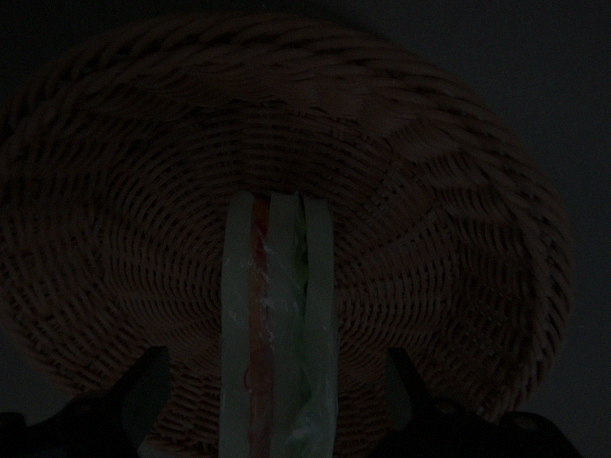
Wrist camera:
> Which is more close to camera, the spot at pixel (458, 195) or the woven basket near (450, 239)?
the spot at pixel (458, 195)
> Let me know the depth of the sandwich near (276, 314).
16.0 centimeters
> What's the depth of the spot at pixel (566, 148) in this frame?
17.8 centimeters
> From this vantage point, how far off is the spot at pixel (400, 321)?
22.7 centimeters
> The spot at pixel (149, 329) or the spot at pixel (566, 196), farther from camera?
the spot at pixel (149, 329)
